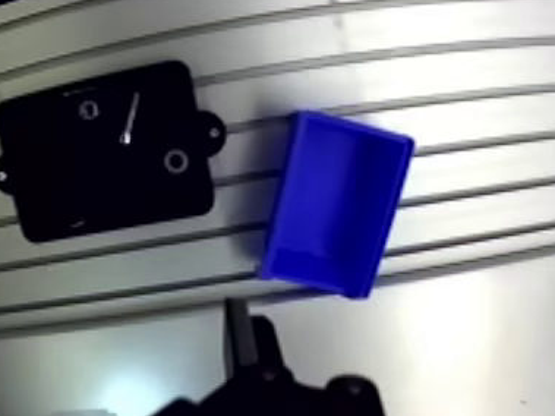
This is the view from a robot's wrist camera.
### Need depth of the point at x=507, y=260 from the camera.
0.580 meters.

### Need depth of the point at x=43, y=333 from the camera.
0.567 meters.

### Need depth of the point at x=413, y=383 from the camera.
0.604 meters.

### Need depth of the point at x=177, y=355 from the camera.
0.580 meters.

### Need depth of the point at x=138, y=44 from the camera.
0.515 meters.

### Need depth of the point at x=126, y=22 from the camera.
0.503 meters.

